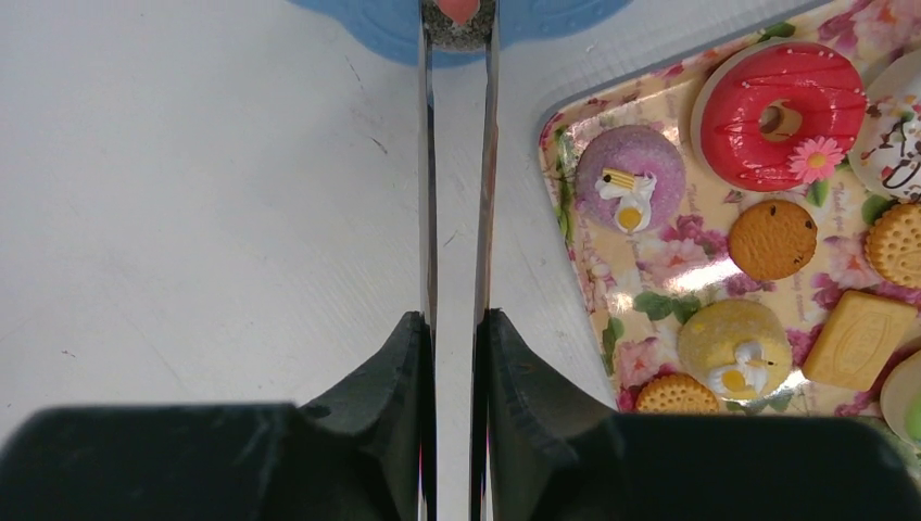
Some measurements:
- I'm about to grab the pink donut @ (x=787, y=75). How wide is it? Answer in a sentence.
- The pink donut @ (x=787, y=75) has a width of 6.5 centimeters.
- Compare the depth of the floral tray and the pink donut @ (x=787, y=75); which is closer to the camera? Answer in a sentence.
- Looking at the floral tray and the pink donut @ (x=787, y=75), what sits nearer the lens is the pink donut.
